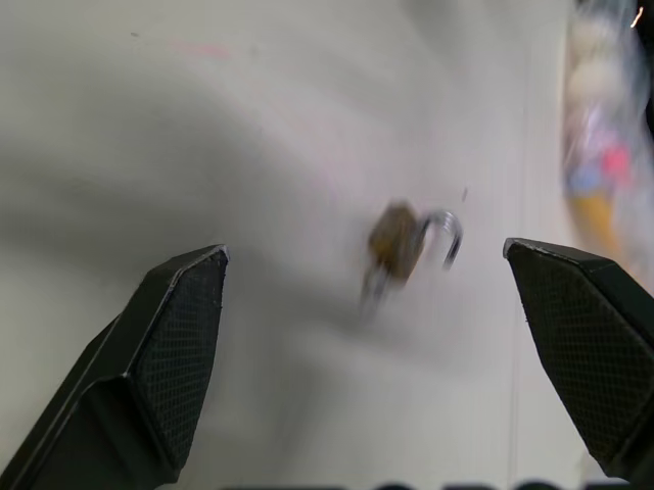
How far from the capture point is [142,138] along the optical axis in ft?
0.34

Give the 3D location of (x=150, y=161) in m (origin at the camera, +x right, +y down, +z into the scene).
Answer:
(-0.044, -0.021, 0.104)

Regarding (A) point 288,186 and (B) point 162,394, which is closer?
(B) point 162,394

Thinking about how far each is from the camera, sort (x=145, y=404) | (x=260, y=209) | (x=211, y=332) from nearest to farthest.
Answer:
(x=145, y=404) → (x=211, y=332) → (x=260, y=209)

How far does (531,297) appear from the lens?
89 millimetres

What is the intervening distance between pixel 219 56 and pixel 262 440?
4.47 inches

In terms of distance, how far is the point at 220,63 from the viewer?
0.12 meters

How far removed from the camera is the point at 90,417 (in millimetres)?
55

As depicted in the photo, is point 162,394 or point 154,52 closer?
point 162,394

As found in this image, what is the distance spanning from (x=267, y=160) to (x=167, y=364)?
0.08m

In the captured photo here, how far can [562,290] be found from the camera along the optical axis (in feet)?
0.25

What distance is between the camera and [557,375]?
80 mm

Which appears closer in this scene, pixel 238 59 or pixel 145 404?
pixel 145 404

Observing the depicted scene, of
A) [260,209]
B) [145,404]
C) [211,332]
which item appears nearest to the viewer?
[145,404]

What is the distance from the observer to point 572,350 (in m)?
0.07

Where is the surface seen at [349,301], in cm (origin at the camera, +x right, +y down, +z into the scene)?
(1.0, 2.0, 14.5)

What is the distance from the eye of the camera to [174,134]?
0.11m

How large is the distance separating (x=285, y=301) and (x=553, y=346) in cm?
7.2

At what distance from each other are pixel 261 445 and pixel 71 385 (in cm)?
6.3

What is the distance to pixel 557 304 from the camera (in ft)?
0.26

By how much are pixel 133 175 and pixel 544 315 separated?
0.330 feet

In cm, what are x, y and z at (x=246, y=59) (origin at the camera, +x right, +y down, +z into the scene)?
(-2.4, -6.1, 13.1)

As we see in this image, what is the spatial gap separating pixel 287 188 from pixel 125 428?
8.7 cm
